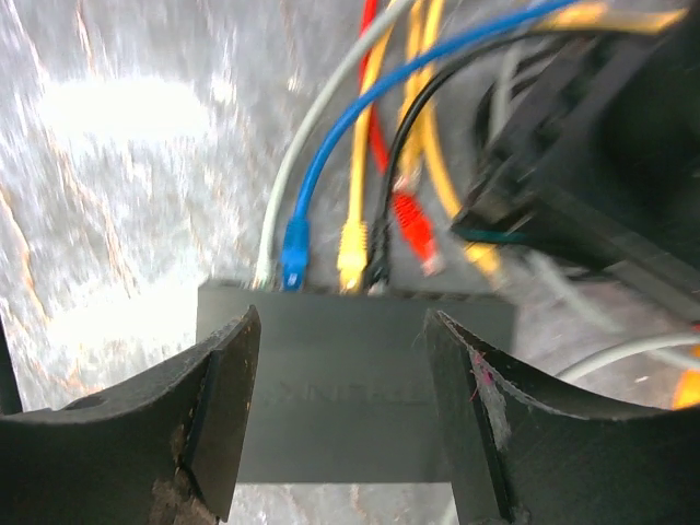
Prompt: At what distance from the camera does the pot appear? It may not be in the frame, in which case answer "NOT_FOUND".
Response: NOT_FOUND

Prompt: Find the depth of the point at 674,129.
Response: about 105 millimeters

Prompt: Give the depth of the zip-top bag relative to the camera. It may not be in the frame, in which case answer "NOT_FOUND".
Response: NOT_FOUND

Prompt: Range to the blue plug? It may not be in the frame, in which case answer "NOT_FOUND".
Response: about 206 millimeters

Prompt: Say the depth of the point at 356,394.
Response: about 213 millimeters

